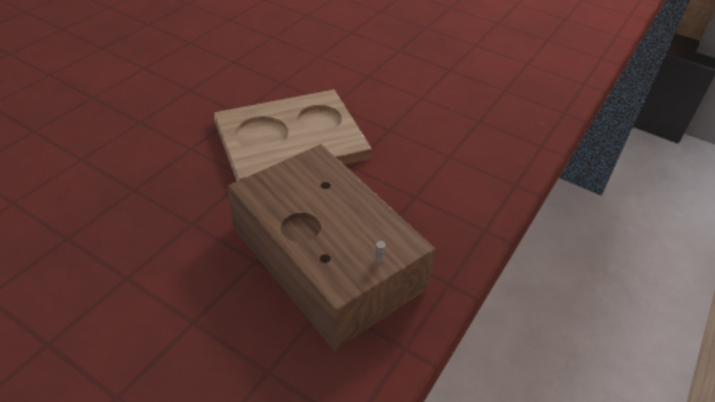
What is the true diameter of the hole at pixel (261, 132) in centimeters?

3.9 centimeters

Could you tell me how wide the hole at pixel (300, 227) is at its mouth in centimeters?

2.2 centimeters

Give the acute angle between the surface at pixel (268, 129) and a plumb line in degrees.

89°

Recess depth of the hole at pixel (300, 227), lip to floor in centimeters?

0.5 centimeters

